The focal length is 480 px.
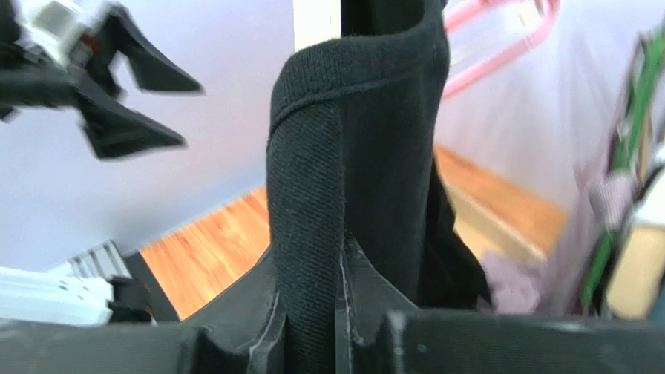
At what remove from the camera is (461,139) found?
3.607 ft

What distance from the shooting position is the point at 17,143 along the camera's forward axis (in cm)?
80.2

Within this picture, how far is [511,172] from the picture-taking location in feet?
3.346

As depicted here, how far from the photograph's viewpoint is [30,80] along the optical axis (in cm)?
43.2

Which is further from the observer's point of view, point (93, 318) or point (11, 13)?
point (93, 318)

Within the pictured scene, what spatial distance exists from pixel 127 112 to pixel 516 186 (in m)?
0.820

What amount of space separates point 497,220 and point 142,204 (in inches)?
28.05

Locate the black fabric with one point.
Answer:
(346, 136)

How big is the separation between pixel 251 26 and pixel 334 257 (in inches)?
37.25

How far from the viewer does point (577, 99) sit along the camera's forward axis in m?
0.826

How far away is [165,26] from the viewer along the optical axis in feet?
2.818

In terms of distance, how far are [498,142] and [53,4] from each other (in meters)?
0.851

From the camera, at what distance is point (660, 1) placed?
2.169ft

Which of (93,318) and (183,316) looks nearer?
(93,318)

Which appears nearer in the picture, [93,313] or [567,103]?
[93,313]

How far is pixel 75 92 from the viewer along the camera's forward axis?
41.7cm

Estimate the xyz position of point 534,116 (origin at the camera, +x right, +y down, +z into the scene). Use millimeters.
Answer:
(378, -132, 911)

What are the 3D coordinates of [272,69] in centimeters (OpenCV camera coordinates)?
(-13.3, -25.7, 103.8)
